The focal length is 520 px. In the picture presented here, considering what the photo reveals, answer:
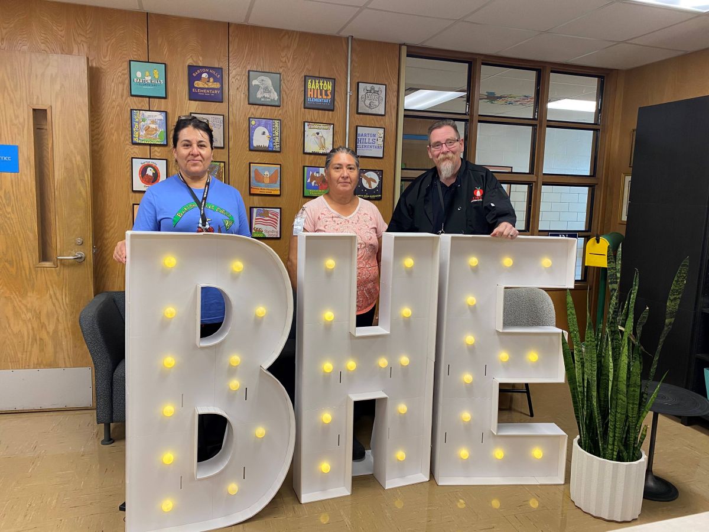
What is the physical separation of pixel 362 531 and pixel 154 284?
1373mm

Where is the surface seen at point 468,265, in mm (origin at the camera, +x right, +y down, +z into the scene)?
(575, -1, 2600)

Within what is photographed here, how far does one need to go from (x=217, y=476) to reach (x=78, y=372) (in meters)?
1.88

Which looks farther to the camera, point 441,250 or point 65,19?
point 65,19

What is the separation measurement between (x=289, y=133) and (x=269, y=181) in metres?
0.41

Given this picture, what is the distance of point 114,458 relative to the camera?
113 inches

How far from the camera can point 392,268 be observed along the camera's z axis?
250 cm

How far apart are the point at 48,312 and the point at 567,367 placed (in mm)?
3288

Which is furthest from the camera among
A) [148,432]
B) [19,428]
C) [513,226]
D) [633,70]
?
[633,70]

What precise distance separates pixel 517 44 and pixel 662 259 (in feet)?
6.49

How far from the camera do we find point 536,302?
121 inches

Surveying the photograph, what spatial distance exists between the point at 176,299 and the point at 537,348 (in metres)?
1.80

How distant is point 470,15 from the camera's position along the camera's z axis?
3.51 m

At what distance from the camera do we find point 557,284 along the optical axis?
2.67 m

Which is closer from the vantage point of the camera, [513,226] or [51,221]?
[513,226]

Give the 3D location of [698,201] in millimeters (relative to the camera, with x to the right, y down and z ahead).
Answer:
(2290, -431, 3445)

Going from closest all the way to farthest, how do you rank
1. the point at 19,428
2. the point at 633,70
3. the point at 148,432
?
the point at 148,432 → the point at 19,428 → the point at 633,70

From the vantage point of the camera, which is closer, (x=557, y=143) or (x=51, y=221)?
(x=51, y=221)

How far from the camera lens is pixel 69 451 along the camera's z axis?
293 cm

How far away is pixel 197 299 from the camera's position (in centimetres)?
217

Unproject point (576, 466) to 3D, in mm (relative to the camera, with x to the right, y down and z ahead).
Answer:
(1039, 939, 2420)

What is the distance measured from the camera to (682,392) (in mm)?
2734

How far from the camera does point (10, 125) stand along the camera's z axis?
132 inches
